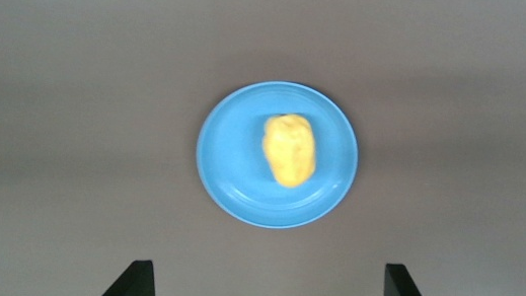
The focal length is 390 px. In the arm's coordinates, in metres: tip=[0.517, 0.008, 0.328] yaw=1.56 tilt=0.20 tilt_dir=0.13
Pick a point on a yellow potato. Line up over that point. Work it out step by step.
Yellow potato: at (288, 142)
Spot straight below the gripper: (278, 95)
Offset right in the picture ≈ 0.010 m
Offset up in the picture ≈ -0.045 m
Picture right, in the arm's axes = (cos(yaw), sin(yaw)) = (cos(1.56), sin(1.56)) = (0.011, 1.000)
Picture up, in the arm's axes = (-sin(yaw), cos(yaw)) = (-1.000, 0.011)
Move = offset right × picture right + offset up × picture up = 0.010 × (0.011, 1.000) + (-0.045) × (-1.000, 0.011) = (0.045, 0.010) m
New position = tip + move = (0.517, 0.008) + (0.045, 0.010) = (0.562, 0.018) m
Distance to move = √(0.045² + 0.010²) = 0.046 m
Lined up to begin with (within 0.02 m)? 0.046 ≥ 0.02, so no
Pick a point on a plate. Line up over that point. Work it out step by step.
Plate: at (236, 175)
Spot straight below the gripper: (278, 95)
Offset right in the picture ≈ -0.057 m
Offset up in the picture ≈ -0.108 m
Picture right, in the arm's axes = (cos(yaw), sin(yaw)) = (cos(1.56), sin(1.56)) = (0.011, 1.000)
Picture up, in the arm's axes = (-sin(yaw), cos(yaw)) = (-1.000, 0.011)
Move = offset right × picture right + offset up × picture up = -0.057 × (0.011, 1.000) + (-0.108) × (-1.000, 0.011) = (0.107, -0.058) m
New position = tip + move = (0.517, 0.008) + (0.107, -0.058) = (0.624, -0.050) m
Distance to move = √(0.107² + (-0.058)²) = 0.122 m
Lined up to begin with (within 0.02 m)? 0.122 ≥ 0.02, so no
